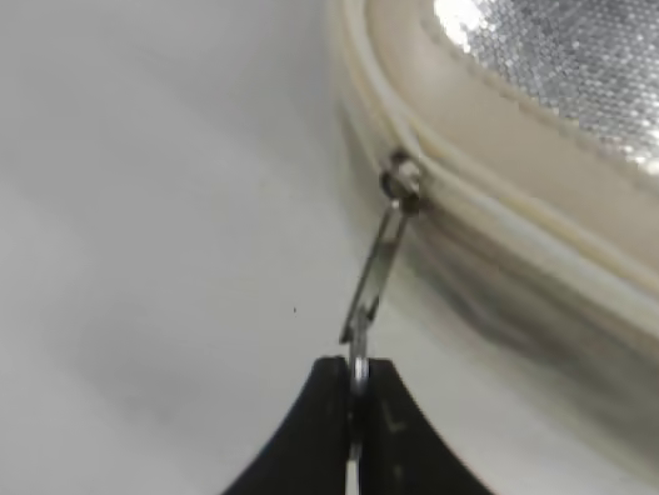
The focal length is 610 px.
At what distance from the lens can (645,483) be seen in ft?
0.69

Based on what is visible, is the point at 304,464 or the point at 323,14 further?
the point at 323,14

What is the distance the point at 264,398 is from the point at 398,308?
0.06m

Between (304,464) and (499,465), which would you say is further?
(499,465)

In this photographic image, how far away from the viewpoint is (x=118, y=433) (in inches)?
8.78

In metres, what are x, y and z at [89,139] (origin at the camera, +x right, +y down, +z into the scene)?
(-0.096, -0.043, 0.249)

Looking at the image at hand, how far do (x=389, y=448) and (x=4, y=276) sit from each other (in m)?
0.20

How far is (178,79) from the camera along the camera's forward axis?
253 mm

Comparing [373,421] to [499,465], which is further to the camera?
[499,465]

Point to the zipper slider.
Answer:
(402, 181)

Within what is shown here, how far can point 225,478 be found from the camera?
218mm

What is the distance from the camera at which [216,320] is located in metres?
0.23

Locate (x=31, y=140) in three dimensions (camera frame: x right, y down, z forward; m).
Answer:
(-0.119, -0.043, 0.250)

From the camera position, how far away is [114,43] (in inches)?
10.14

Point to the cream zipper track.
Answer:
[540, 226]

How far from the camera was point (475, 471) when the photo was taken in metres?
0.21

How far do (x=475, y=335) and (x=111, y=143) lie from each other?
0.16 m

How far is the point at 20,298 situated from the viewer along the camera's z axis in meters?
0.24

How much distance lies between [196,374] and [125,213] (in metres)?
0.07
